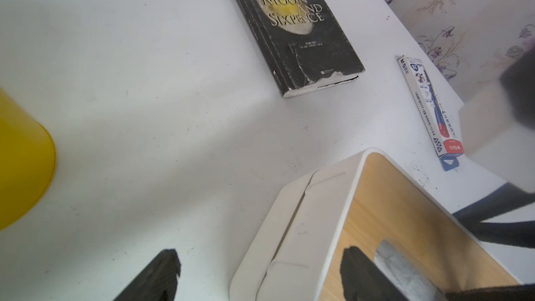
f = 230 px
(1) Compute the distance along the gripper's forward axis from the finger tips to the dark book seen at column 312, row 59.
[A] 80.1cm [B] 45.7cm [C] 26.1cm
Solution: C
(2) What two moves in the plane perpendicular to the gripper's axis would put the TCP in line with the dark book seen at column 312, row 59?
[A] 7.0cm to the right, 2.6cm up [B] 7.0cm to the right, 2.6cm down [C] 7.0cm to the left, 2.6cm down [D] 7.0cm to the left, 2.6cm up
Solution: A
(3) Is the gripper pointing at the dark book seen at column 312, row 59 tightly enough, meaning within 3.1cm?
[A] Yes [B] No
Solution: B
